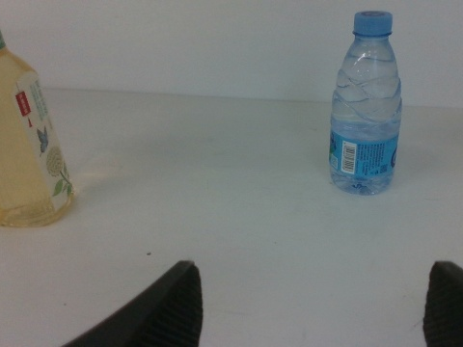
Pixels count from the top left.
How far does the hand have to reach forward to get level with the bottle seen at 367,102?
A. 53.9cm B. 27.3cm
B
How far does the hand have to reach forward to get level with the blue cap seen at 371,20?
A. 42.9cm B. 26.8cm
B
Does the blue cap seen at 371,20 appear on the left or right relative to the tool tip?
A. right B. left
A
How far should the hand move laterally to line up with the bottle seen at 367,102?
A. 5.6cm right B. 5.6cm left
A
